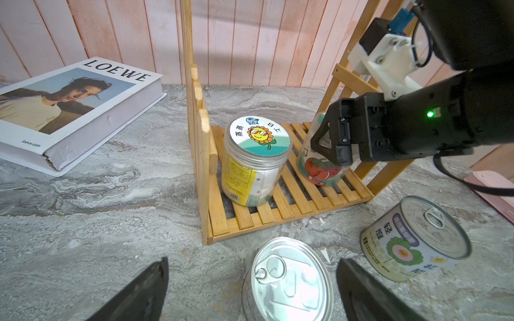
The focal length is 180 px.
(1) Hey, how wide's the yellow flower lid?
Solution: 78 mm.
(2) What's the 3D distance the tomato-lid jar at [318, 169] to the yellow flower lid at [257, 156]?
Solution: 132 mm.
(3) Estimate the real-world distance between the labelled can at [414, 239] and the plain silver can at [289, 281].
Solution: 150 mm.
